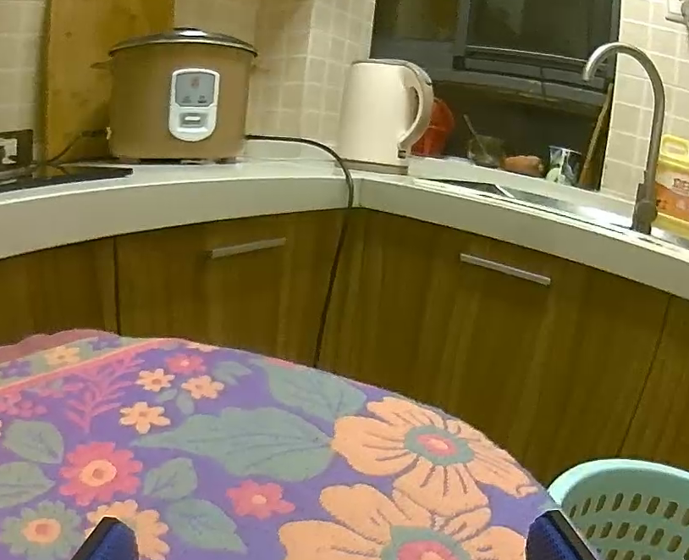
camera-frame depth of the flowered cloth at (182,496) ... 22.4 cm
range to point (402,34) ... 146.9 cm
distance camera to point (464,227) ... 76.4 cm
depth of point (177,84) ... 77.9 cm
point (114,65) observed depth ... 81.6 cm
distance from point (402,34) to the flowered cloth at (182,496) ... 153.5 cm
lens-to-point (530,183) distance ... 123.4 cm
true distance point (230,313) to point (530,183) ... 87.2 cm
